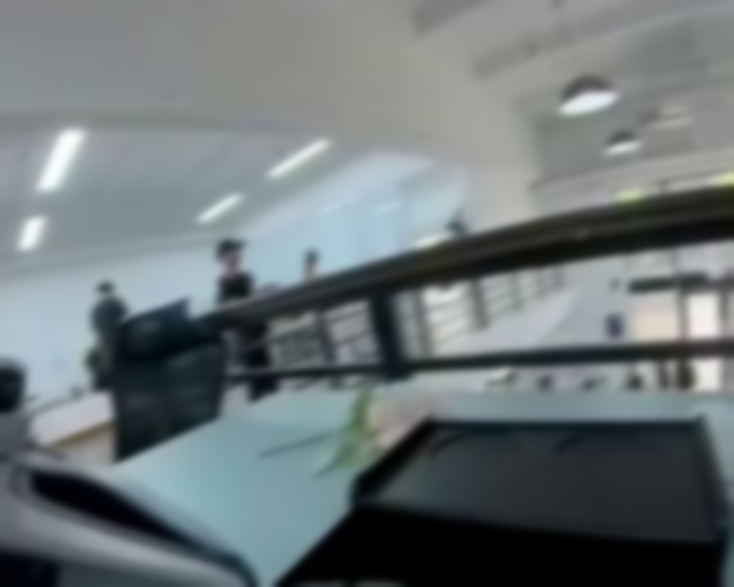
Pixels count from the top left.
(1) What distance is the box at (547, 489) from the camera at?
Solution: 0.24 m
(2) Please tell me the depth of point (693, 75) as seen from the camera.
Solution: 4.33 m
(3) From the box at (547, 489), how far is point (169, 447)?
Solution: 0.74 m
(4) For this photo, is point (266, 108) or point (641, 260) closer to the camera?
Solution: Point (266, 108)
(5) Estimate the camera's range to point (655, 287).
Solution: 5.59 m
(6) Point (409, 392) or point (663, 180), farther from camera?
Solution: Point (663, 180)
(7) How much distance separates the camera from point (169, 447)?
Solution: 0.74 m
